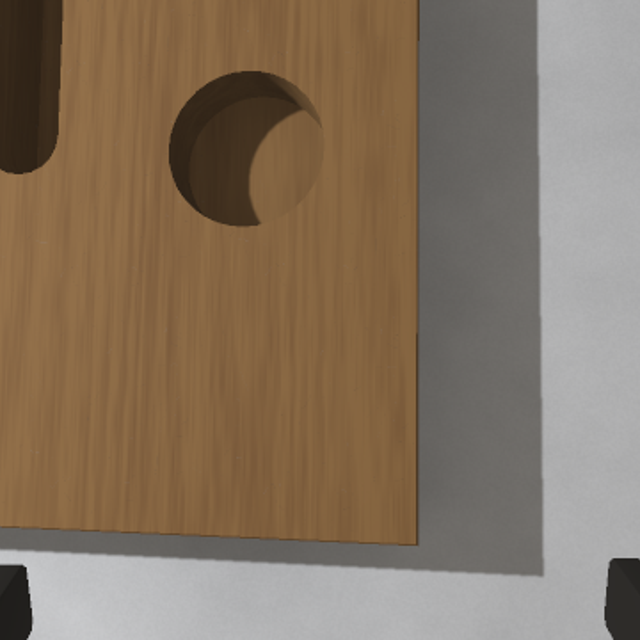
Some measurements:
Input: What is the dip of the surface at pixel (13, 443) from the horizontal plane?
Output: 0°.
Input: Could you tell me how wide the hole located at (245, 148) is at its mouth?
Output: 3.8 cm.
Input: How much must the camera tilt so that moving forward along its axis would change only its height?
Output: 8°.
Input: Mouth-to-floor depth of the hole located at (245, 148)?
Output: 1.7 cm.
